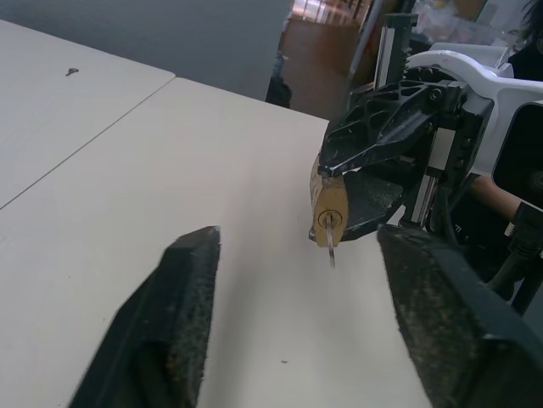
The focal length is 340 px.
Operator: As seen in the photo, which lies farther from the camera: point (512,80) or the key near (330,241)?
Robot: point (512,80)
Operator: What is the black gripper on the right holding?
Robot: It is holding a brass-coloured padlock.
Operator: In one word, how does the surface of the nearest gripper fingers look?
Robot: Speckled
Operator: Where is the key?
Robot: The key is in the keyhole of the padlock.
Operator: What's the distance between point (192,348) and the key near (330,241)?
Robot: 64 millimeters
